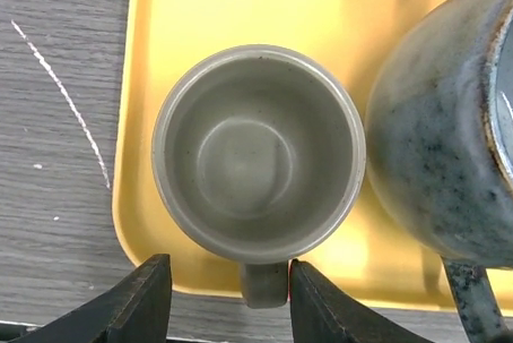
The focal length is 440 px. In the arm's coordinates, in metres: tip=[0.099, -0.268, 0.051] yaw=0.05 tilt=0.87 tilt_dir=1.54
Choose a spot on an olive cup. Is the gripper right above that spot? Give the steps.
Olive cup: pixel (257, 155)
Going straight down, the gripper lands at: (219, 257)
Gap right in the image ≈ 0.014 m
Gap up in the image ≈ 0.041 m
Image right, in the arm's axes = (cos(yaw), sin(yaw)) = (cos(0.05), sin(0.05)) = (0.999, 0.050)
Image up, in the arm's axes = (-sin(yaw), cos(yaw)) = (-0.050, 0.999)
Move = gap right × image right + gap up × image up = 0.014 × (0.999, 0.050) + 0.041 × (-0.050, 0.999) = (0.012, 0.042) m
Target = tip + move = (0.099, -0.268) + (0.012, 0.042) = (0.111, -0.226) m
Distance to move = √(0.012² + 0.042²) = 0.044 m
Lined up (within 0.02 m)? 0.044 ≥ 0.02, so no
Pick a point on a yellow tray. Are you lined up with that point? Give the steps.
Yellow tray: pixel (177, 14)
Going straight down, the gripper lands at: (219, 257)
Gap right in the image ≈ -0.019 m
Gap up in the image ≈ 0.102 m
Image right, in the arm's axes = (cos(yaw), sin(yaw)) = (cos(0.05), sin(0.05)) = (0.999, 0.050)
Image up, in the arm's axes = (-sin(yaw), cos(yaw)) = (-0.050, 0.999)
Move = gap right × image right + gap up × image up = -0.019 × (0.999, 0.050) + 0.102 × (-0.050, 0.999) = (-0.024, 0.101) m
Target = tip + move = (0.099, -0.268) + (-0.024, 0.101) = (0.075, -0.167) m
Distance to move = √((-0.024)² + 0.101²) = 0.104 m
Lined up (within 0.02 m)? 0.104 ≥ 0.02, so no
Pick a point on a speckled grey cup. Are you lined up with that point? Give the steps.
Speckled grey cup: pixel (437, 138)
Going straight down, the gripper lands at: (219, 257)
Gap right in the image ≈ 0.053 m
Gap up in the image ≈ 0.039 m
Image right, in the arm's axes = (cos(yaw), sin(yaw)) = (cos(0.05), sin(0.05)) = (0.999, 0.050)
Image up, in the arm's axes = (-sin(yaw), cos(yaw)) = (-0.050, 0.999)
Move = gap right × image right + gap up × image up = 0.053 × (0.999, 0.050) + 0.039 × (-0.050, 0.999) = (0.051, 0.042) m
Target = tip + move = (0.099, -0.268) + (0.051, 0.042) = (0.150, -0.226) m
Distance to move = √(0.051² + 0.042²) = 0.066 m
Lined up (within 0.02 m)? 0.066 ≥ 0.02, so no
